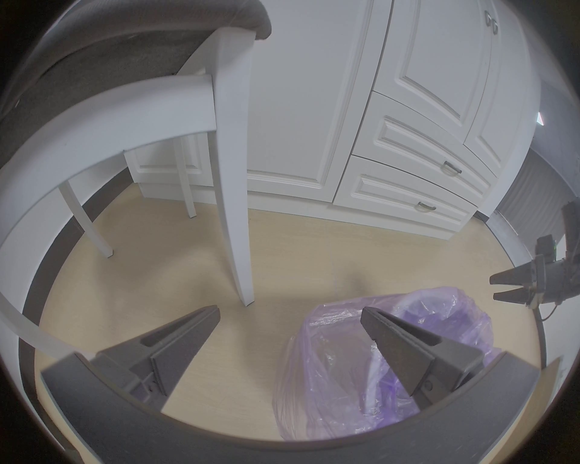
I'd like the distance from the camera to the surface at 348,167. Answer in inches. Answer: 16.9in
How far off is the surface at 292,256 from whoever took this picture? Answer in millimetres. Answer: 457mm
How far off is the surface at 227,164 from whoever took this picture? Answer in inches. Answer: 4.4in
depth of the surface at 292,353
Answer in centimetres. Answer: 27.9cm
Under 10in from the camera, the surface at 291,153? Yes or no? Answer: no
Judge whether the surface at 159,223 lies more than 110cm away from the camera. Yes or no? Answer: no
